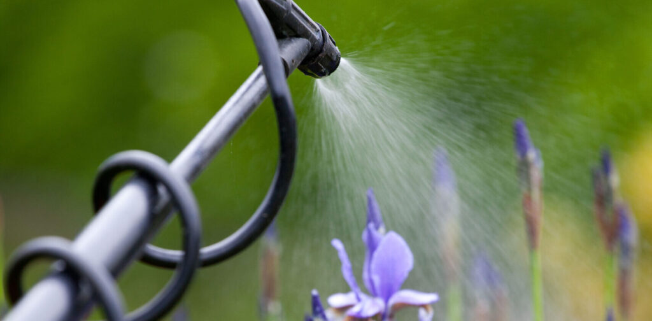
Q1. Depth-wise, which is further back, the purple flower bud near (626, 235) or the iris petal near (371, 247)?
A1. the purple flower bud

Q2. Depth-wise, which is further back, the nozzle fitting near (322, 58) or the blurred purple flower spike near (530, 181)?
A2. the blurred purple flower spike

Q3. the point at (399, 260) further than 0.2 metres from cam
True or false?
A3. true

